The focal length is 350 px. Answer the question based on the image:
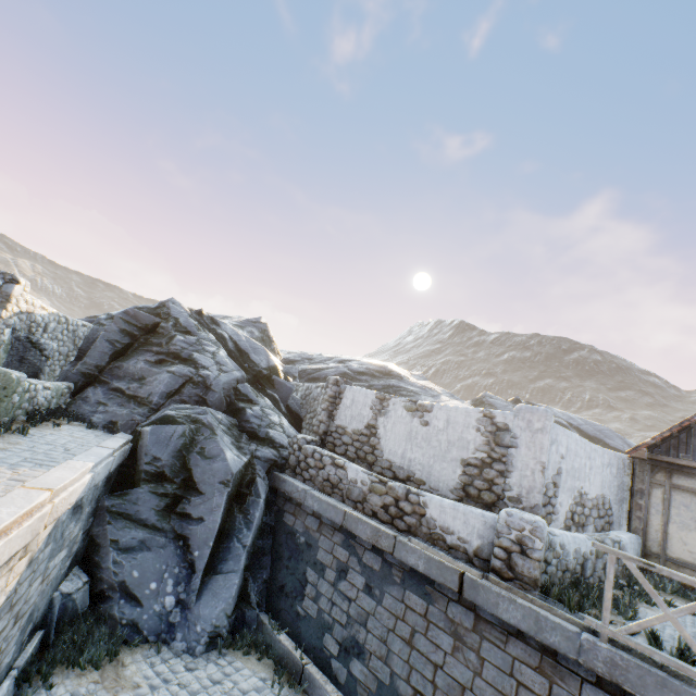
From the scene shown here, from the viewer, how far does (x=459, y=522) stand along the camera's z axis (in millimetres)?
6645

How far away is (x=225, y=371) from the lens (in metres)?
11.4

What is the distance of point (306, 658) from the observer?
7.19 m

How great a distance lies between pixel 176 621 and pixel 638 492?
11.8 meters

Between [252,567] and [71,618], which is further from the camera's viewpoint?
[252,567]

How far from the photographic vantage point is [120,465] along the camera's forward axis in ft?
28.9

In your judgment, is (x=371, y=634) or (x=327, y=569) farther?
(x=327, y=569)

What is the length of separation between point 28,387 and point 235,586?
6.80 metres

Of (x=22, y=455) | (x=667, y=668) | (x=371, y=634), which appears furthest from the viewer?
(x=371, y=634)

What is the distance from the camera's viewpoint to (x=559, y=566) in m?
6.34

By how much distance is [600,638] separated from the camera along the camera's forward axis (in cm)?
470

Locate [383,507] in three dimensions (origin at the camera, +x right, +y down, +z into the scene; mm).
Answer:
(795, 3586, 7832)

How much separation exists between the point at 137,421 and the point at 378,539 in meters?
7.04

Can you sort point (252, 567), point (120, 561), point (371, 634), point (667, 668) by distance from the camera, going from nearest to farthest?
point (667, 668) < point (371, 634) < point (120, 561) < point (252, 567)

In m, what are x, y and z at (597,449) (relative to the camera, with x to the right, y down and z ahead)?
(6.24, 2.54, 8.70)

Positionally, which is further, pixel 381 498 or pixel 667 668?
pixel 381 498

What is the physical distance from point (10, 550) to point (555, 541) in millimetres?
7883

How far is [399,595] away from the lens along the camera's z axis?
6711 mm

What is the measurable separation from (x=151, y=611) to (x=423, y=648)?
18.3 ft

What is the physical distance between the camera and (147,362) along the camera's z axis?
36.7ft

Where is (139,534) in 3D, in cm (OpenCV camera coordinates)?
(-463, 415, 773)

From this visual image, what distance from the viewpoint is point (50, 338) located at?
10.6 m

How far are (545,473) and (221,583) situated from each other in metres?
7.43
